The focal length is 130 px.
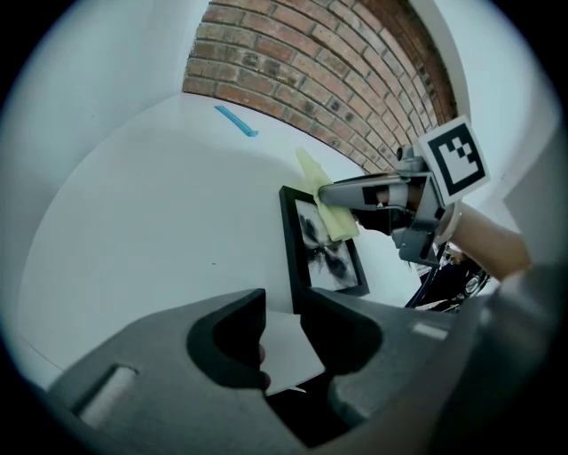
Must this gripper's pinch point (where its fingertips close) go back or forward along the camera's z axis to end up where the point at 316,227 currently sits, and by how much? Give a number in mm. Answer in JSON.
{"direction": "forward", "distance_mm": 64}

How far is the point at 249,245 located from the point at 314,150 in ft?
1.231

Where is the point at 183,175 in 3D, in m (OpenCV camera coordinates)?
(-0.115, -0.057, 0.130)

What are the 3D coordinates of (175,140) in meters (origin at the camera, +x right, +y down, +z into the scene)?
(-0.161, -0.126, 0.149)

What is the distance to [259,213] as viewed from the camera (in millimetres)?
153

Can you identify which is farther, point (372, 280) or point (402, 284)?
point (402, 284)

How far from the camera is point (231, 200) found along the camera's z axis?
0.144 metres

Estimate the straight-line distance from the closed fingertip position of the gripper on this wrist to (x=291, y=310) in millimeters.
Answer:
26

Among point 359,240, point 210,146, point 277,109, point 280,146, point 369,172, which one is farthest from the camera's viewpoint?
point 369,172

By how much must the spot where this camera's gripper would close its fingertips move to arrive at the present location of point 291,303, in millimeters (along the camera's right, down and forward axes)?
(0, 21, 5)

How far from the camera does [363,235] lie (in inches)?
9.50

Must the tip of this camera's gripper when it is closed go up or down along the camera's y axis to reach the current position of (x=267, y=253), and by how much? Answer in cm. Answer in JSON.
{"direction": "up", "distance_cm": 2.4}

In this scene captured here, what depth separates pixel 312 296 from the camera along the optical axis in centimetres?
8.4

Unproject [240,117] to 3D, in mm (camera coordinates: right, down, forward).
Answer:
(-108, -278, 285)

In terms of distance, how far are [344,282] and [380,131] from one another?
0.693m

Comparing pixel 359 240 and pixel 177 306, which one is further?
pixel 359 240

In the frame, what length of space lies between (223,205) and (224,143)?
13.4cm

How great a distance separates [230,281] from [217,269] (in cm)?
1.4

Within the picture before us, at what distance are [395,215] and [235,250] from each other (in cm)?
19.2

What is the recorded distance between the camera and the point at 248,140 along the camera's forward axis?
23.1 cm

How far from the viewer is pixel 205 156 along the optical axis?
16.0 cm

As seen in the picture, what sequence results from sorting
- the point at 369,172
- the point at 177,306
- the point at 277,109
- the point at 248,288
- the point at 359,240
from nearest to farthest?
the point at 177,306, the point at 248,288, the point at 359,240, the point at 277,109, the point at 369,172

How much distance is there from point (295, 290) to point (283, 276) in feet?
0.056

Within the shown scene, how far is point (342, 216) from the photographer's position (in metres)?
0.180

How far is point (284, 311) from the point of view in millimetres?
108

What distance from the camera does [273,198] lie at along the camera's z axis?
0.177 m

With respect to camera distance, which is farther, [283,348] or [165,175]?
[165,175]
